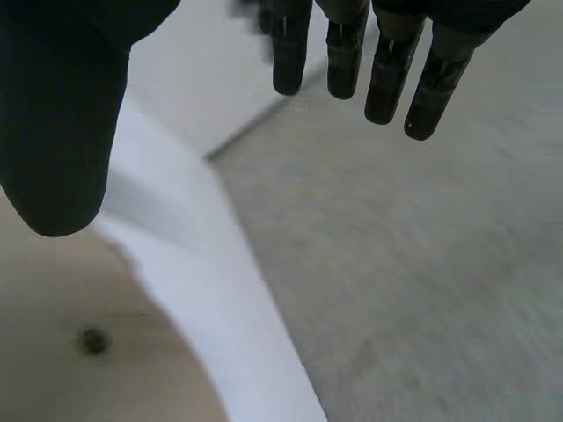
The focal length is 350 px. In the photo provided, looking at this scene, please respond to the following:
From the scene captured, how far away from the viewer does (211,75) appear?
0.75 meters

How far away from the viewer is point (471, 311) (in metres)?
0.52

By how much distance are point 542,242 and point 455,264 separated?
124 mm

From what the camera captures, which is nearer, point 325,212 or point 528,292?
point 528,292

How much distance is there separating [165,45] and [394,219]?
0.55 meters

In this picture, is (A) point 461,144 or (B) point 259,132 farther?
(B) point 259,132

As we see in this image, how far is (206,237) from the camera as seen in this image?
2.072 ft

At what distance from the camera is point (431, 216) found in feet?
1.97

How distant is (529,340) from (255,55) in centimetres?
71.1

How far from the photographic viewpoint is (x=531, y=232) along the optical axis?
1.714 feet

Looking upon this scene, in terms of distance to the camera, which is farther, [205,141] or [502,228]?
[205,141]

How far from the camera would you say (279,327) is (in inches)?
24.51

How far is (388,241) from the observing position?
61.9 cm

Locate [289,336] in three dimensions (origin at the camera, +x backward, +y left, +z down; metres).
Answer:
(-0.630, -0.021, 0.233)

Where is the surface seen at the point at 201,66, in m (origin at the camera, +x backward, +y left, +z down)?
(-0.732, 0.162, -0.301)

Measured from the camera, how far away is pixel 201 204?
69.4cm

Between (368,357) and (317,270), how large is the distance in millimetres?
175

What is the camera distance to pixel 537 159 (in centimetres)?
55.8

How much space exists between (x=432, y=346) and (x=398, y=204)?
0.809 ft

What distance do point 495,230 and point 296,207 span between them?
1.188 feet

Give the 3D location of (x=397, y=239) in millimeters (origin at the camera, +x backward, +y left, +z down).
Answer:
(-614, -210, 56)
